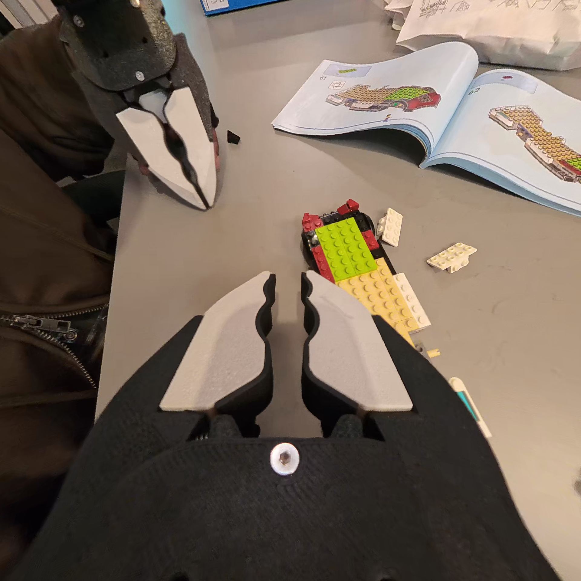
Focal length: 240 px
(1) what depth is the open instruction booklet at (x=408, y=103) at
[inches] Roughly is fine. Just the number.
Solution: 8
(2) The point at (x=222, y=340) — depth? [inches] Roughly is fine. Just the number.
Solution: 3
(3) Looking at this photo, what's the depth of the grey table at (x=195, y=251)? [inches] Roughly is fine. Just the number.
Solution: 9
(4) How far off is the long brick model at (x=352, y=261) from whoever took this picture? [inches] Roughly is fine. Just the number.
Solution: 7
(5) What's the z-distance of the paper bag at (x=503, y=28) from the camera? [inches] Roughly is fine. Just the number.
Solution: 9
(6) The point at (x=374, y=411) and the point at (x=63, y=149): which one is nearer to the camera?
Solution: point at (x=374, y=411)
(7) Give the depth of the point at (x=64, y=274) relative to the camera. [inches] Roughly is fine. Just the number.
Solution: 8
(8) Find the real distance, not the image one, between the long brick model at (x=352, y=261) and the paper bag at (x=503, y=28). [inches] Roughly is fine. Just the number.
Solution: 12
